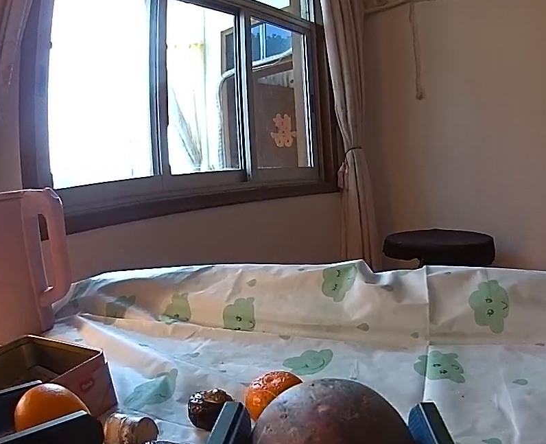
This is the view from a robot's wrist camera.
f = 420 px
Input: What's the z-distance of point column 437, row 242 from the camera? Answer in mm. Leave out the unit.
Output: 1996
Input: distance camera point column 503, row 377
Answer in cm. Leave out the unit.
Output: 30.2
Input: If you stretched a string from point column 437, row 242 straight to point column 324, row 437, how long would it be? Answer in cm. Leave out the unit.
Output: 207.4
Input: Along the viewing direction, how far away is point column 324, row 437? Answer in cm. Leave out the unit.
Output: 8.5
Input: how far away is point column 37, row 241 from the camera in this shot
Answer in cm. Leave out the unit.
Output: 55.9
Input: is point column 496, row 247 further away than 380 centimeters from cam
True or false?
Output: false
